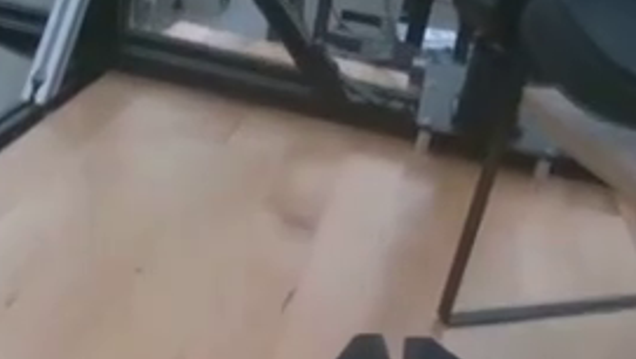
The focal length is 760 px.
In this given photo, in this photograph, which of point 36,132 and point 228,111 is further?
point 228,111

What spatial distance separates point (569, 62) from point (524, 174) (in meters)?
0.346

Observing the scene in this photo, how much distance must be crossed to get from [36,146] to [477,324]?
0.336 meters

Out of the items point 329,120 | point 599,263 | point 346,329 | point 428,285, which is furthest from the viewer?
point 329,120

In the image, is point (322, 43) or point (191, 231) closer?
point (191, 231)

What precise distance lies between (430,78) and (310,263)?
297 millimetres

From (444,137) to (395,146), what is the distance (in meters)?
0.046

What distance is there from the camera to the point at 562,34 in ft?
1.102

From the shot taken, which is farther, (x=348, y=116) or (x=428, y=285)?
(x=348, y=116)

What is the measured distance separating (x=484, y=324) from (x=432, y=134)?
0.849ft

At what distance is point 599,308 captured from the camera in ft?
1.615

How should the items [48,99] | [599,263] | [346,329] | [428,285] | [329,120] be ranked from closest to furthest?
[346,329] → [428,285] → [599,263] → [48,99] → [329,120]

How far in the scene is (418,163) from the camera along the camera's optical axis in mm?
650

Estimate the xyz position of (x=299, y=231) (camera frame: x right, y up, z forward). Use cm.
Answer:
(-1.2, -3.6, 51.5)

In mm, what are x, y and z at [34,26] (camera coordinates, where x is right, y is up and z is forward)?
(-262, 139, 723)

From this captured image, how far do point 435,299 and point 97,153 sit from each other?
268 millimetres

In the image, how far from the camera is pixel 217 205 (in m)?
0.524

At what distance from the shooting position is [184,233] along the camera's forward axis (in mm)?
486

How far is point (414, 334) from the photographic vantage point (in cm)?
43.3

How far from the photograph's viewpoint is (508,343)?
441 mm

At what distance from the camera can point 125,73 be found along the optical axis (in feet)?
2.339

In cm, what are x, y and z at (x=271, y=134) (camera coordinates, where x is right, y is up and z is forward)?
(-3.9, 3.6, 64.7)

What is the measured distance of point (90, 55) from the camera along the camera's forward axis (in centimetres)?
68.9
